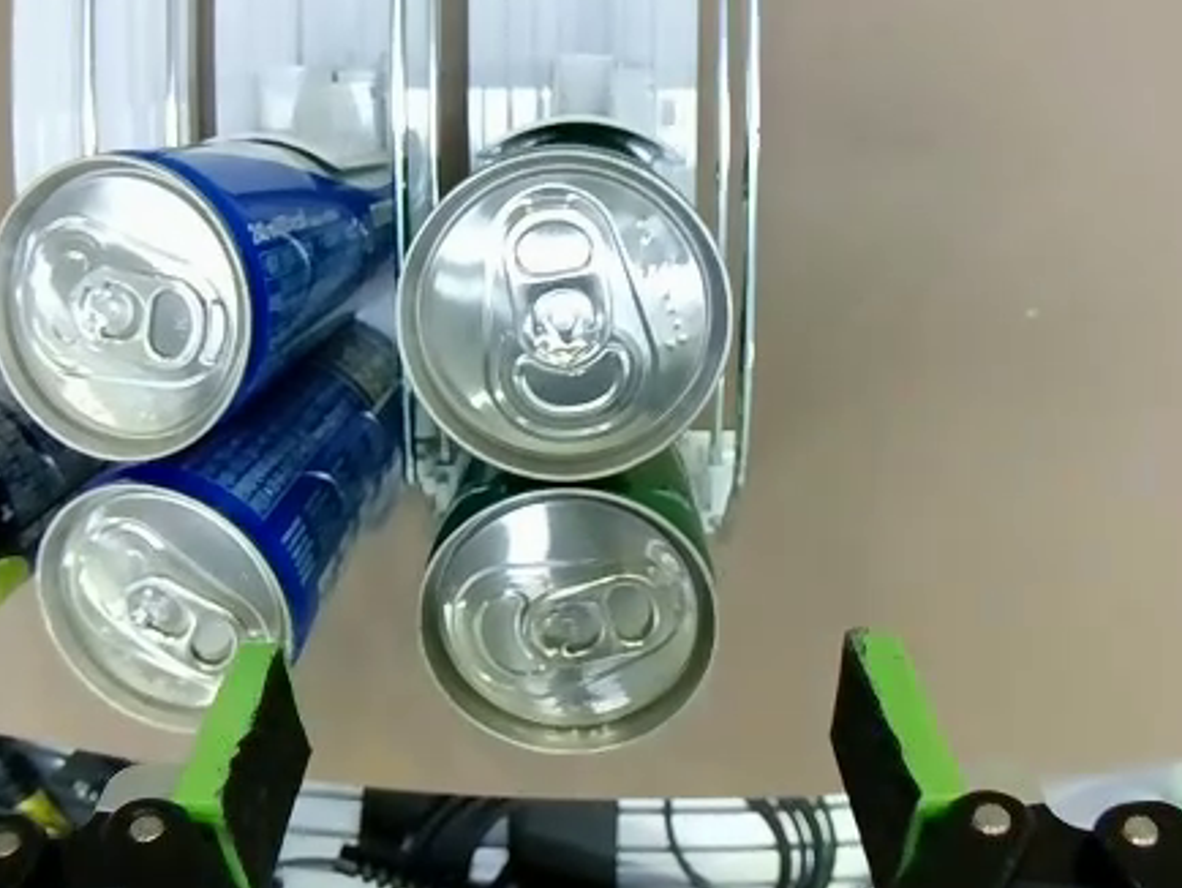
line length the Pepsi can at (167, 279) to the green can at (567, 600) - 0.083 m
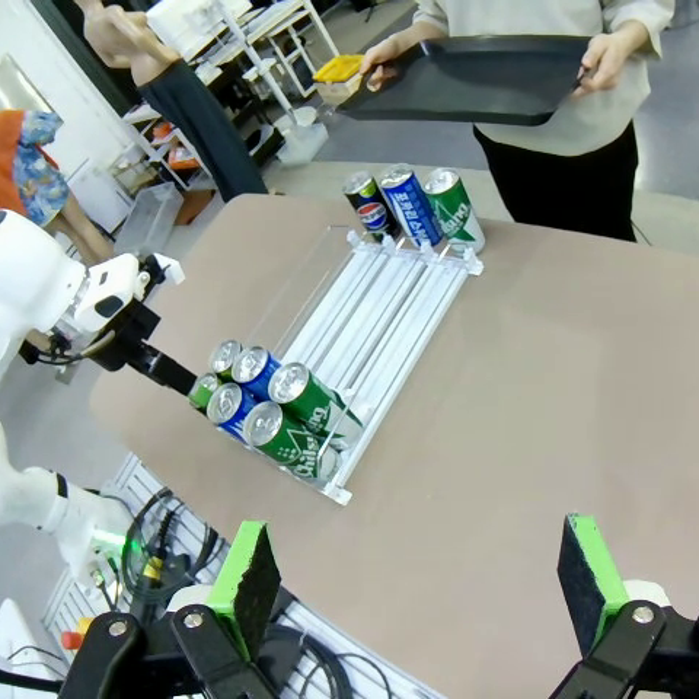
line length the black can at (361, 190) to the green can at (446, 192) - 0.160 m
